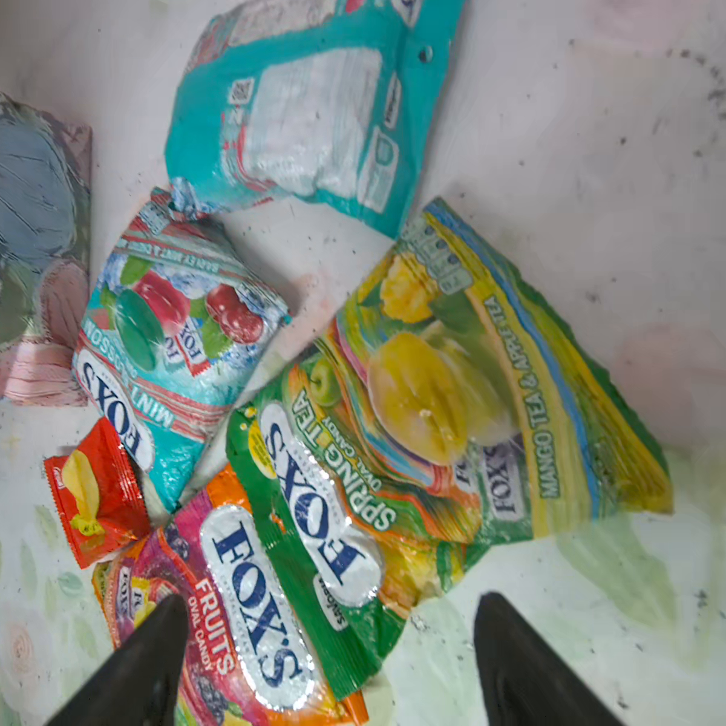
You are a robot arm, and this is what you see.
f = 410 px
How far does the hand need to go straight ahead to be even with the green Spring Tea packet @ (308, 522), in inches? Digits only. 2.9
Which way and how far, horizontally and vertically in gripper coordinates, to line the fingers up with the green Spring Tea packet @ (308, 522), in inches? 0.5 left, 1.8 down
